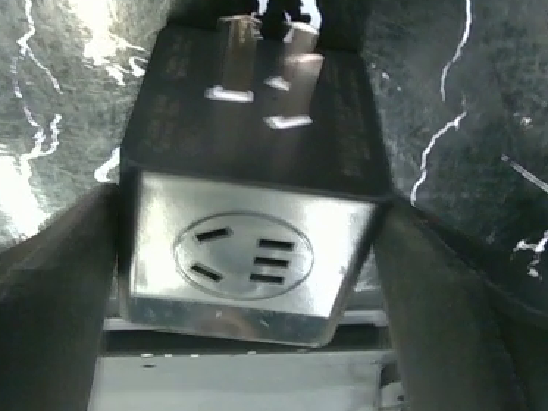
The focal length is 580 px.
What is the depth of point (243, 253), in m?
0.130
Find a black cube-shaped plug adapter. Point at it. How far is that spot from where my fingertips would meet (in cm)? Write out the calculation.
Where the fingertips would meet: pixel (244, 200), depth ~ 14.9 cm
Black cube-shaped plug adapter: pixel (256, 178), depth ~ 11.9 cm
Forward = object depth - fingertip depth = 11.9 - 14.9 = -3.0 cm
Right of the fingertips ~ 0.3 cm
Down from the fingertips ~ -0.8 cm
Straight-line distance = sqrt(forward**2 + right**2 + down**2) = sqrt((-3.0)**2 + 0.3**2 + (-0.8)**2) = 3.1 cm
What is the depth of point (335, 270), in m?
0.132
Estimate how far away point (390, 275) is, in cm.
12.7
